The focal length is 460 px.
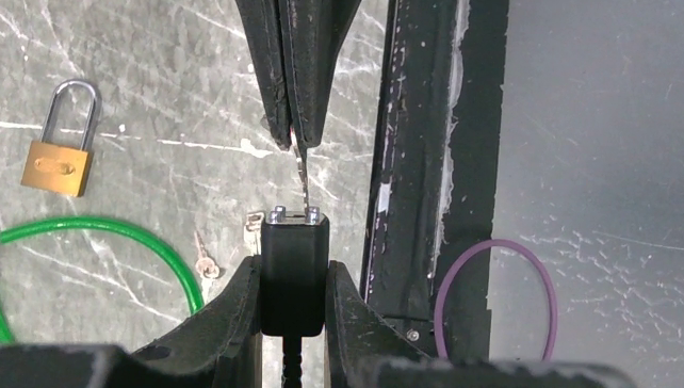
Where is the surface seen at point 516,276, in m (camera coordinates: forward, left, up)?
(0.468, -0.175, -0.084)

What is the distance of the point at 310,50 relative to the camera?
115 millimetres

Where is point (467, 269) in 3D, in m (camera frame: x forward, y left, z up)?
(0.465, -0.125, -0.076)

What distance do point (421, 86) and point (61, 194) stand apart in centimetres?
38.0

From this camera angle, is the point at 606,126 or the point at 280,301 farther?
the point at 606,126

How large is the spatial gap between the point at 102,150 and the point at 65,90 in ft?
0.241

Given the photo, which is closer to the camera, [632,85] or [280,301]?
[280,301]

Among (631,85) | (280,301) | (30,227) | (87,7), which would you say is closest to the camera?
(280,301)

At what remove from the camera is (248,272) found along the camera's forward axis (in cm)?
12.0

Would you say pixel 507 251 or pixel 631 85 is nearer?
pixel 507 251

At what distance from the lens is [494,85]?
487 millimetres

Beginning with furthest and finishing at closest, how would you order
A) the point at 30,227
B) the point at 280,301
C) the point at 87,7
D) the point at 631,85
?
the point at 631,85 → the point at 87,7 → the point at 30,227 → the point at 280,301

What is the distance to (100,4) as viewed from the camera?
46.6 cm

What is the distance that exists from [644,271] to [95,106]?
58.5 cm

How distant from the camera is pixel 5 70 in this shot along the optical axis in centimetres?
45.2

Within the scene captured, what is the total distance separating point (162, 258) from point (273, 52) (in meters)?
0.372

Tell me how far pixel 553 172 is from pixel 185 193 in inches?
14.77

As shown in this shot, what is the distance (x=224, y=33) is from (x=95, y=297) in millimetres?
296

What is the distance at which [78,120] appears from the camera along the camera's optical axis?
0.453 m

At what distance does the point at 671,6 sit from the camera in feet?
1.686

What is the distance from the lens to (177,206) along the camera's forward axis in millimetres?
452

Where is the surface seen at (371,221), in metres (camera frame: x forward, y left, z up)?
(0.469, -0.029, -0.028)

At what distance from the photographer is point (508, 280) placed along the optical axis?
46.7 centimetres
